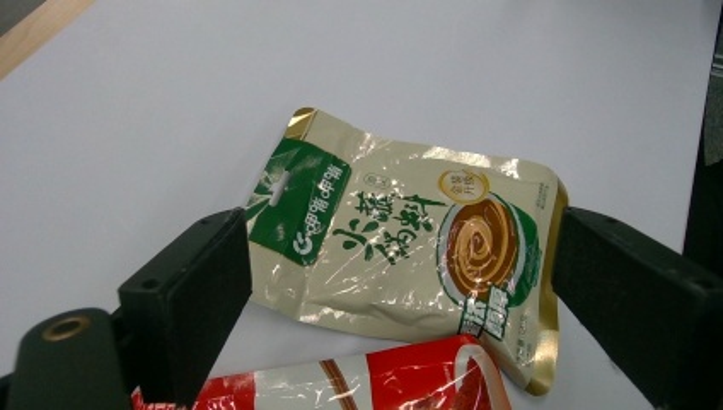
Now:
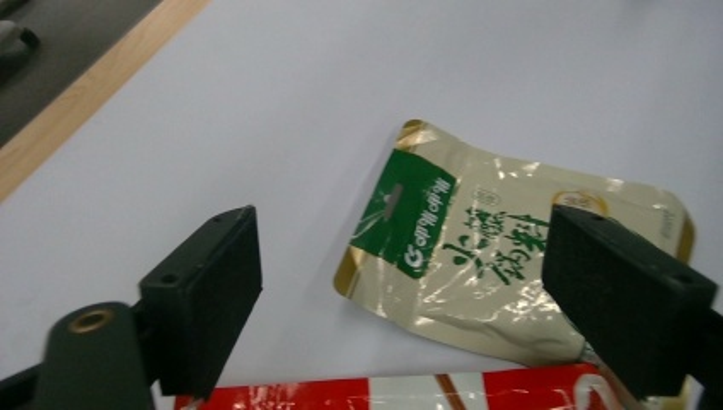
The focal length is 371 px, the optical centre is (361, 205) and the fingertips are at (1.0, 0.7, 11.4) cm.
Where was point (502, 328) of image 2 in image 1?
[386, 308]
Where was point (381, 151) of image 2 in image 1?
[273, 139]
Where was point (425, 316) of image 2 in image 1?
[313, 304]
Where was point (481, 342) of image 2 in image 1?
[369, 324]
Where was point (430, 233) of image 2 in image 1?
[320, 219]
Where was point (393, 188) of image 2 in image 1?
[280, 176]
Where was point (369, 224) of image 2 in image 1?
[256, 213]
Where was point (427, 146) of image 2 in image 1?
[318, 133]
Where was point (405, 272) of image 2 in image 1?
[294, 260]
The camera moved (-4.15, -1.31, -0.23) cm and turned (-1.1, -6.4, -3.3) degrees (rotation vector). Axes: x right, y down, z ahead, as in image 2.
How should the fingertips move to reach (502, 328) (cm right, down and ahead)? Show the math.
Same point in image 1: (386, 308)
Lens distortion: small
With the camera's turn undone = (386, 308) rotated by (1.1, 6.4, 3.3) degrees = (422, 304)
Shift in x = 422 − 502 = -80 px
Pixels from centre = 422 − 361 = 61 px
Depth = (focal length × move right − pixels from centre × move ahead) / shift = (371 × (-4.15) − 61 × (-0.23)) / (-80) = (-1539.65 − (-14.03)) / (-80) = -1525.62 / (-80) = 19.1 cm
Right of the camera = (x − centre x) × depth / focal length = (502 − 361) × 19.1 / 371 = 7.3 cm
Down from the camera = (y − centre y) × depth / focal length = (328 − 205) × 19.1 / 371 = 6.3 cm
From the fingertips = (right, down, depth) − fingertips = (7.3, 6.3, 19.1) − (1.0, 0.7, 11.4) = (6.3, 5.6, 7.7) cm
Is that point where the fingertips would close? no
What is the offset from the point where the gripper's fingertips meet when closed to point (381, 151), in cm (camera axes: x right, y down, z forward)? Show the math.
Same point in image 1: (273, 139)
Lens distortion: small
With the camera's turn undone = (273, 139) rotated by (1.1, 6.4, 3.3) degrees = (320, 129)
Shift in x = 320 − 381 = -61 px
Pixels from centre = 320 − 361 = -41 px
Depth = (focal length × move right − pixels from centre × move ahead) / shift = (371 × (-4.15) − (-41) × (-0.23)) / (-61) = (-1539.65 − 9.43) / (-61) = -1549.08 / (-61) = 25.4 cm
Right of the camera = (x − centre x) × depth / focal length = (381 − 361) × 25.4 / 371 = 1.4 cm
Down from the camera = (y − centre y) × depth / focal length = (151 − 205) × 25.4 / 371 = -3.7 cm
From the fingertips = (right, down, depth) − fingertips = (1.4, -3.7, 25.4) − (1.0, 0.7, 11.4) = (0.4, -4.4, 14.0) cm
Is that point where the fingertips would close? no
